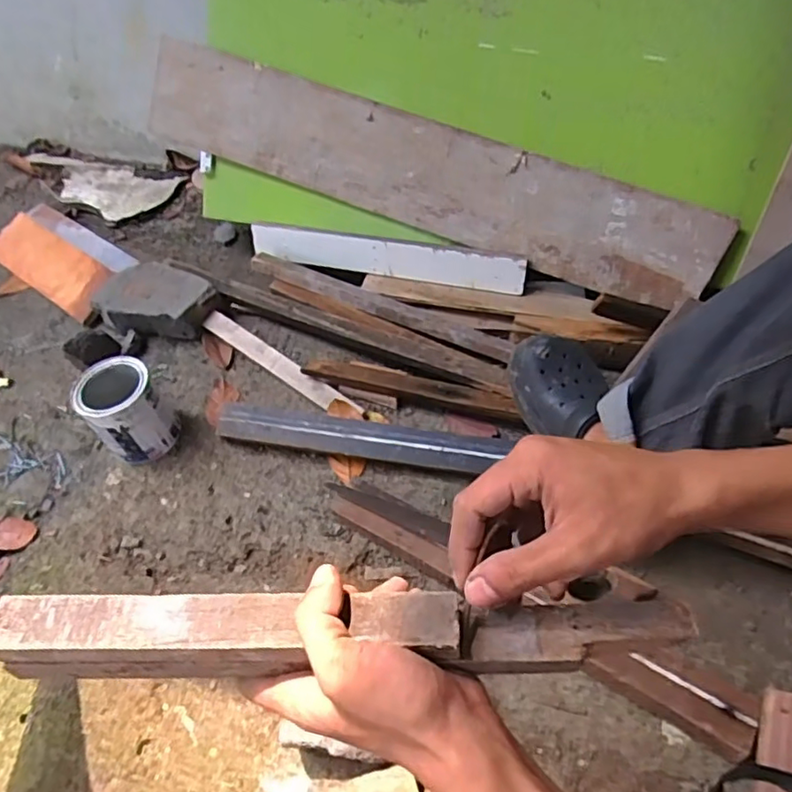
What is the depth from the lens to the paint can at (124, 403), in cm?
90.0
